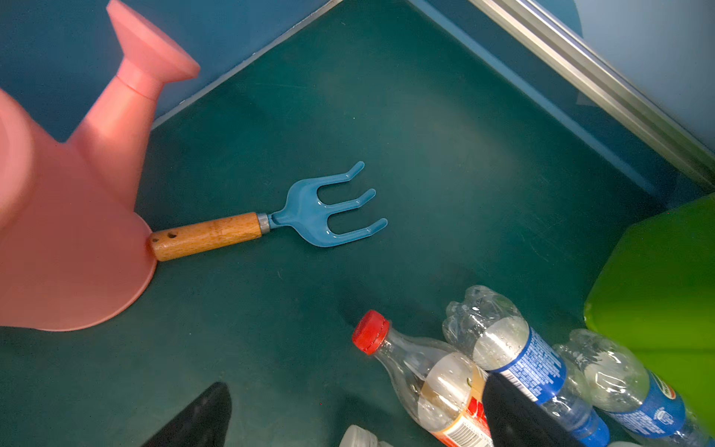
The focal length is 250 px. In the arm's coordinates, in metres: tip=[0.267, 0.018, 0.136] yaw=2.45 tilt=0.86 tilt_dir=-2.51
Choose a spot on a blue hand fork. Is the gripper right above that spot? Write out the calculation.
Blue hand fork: pixel (306, 216)
Where the gripper would land: (308, 365)
Offset right in the image ≈ -0.010 m
Offset up in the image ≈ 0.120 m
Image right, in the arm's axes = (cos(yaw), sin(yaw)) = (cos(2.45), sin(2.45)) = (-0.770, 0.638)
Image up, in the arm's axes = (-sin(yaw), cos(yaw)) = (-0.638, -0.770)
Move = offset right × image right + offset up × image up = -0.010 × (-0.770, 0.638) + 0.120 × (-0.638, -0.770) = (-0.069, -0.099) m
Target = tip + move = (0.267, 0.018) + (-0.069, -0.099) = (0.198, -0.081) m
Distance to move = √((-0.069)² + (-0.099)²) = 0.121 m
Lined up (within 0.02 m)? 0.121 ≥ 0.02, so no
